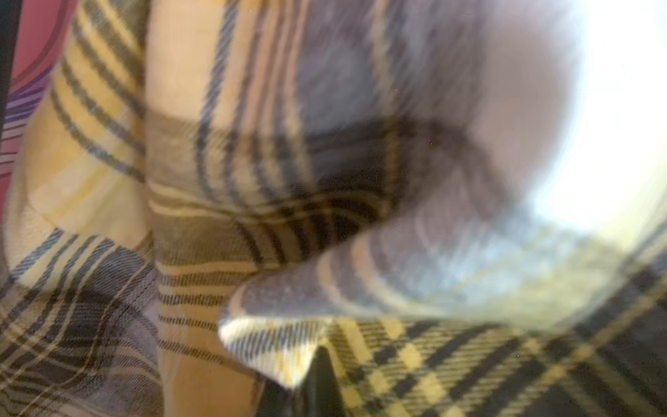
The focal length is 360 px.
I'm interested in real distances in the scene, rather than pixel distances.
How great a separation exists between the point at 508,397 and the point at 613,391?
0.019m

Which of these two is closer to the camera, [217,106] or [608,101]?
[608,101]

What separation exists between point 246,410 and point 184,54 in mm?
82

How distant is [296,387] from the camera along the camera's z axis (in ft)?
0.264

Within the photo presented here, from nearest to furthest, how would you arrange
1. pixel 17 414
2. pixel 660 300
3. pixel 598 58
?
pixel 598 58 < pixel 660 300 < pixel 17 414

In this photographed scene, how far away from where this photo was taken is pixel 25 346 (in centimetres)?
13.0

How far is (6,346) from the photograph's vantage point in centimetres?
13.0

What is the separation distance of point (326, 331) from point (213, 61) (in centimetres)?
6.3

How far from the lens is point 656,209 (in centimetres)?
6.6

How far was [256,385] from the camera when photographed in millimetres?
90

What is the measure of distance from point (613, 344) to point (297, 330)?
6.3 centimetres

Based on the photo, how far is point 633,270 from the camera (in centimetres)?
7.3

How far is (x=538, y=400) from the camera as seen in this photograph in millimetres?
92

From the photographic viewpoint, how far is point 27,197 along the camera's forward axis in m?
0.098

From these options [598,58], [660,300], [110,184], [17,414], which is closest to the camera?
[598,58]

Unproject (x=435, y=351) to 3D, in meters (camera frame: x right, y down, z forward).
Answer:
(0.023, 0.031, 0.093)

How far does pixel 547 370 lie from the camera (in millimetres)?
90

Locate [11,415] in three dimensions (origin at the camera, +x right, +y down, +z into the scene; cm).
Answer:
(-14.4, 8.7, 14.9)

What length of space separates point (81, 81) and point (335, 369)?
0.096 meters

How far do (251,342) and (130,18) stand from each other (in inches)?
3.02

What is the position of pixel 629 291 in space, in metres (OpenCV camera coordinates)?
(0.053, 0.014, 0.076)

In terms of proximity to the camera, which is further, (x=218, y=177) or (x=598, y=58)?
(x=218, y=177)

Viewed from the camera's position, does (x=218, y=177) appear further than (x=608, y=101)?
Yes
